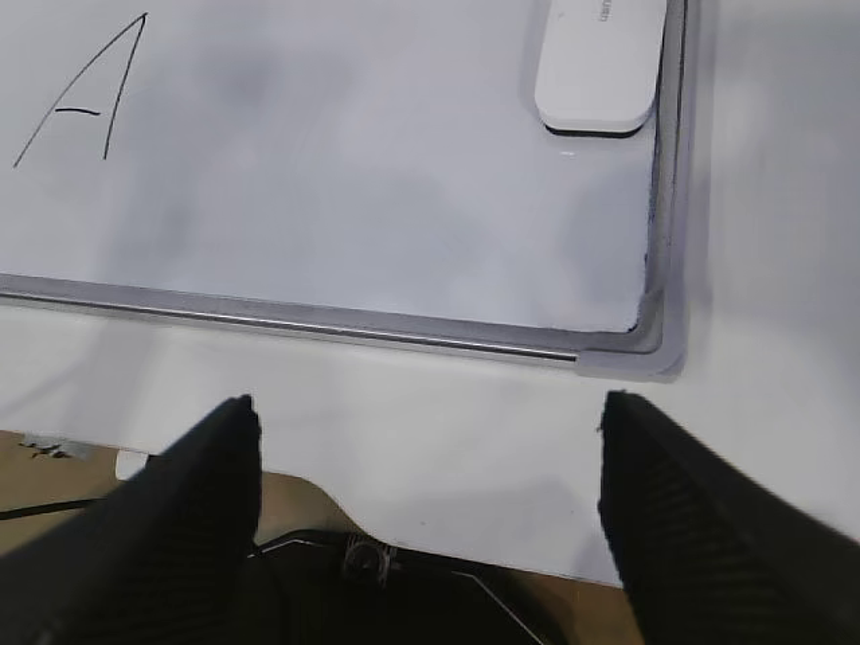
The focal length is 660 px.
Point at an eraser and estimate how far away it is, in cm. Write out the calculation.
Position in the image: (602, 62)
Edge pixels: (539, 57), (658, 71)
Span in the image = √((658 − 539)² + (71 − 57)²) = 120 px
Real span ≈ 6.4 cm
Distance from the camera = focal length × real span ÷ span in the image = 660 × 6.4 ÷ 120 = 35.2 cm
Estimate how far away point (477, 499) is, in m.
0.324
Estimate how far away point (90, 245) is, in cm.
42.6
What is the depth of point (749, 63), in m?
0.374
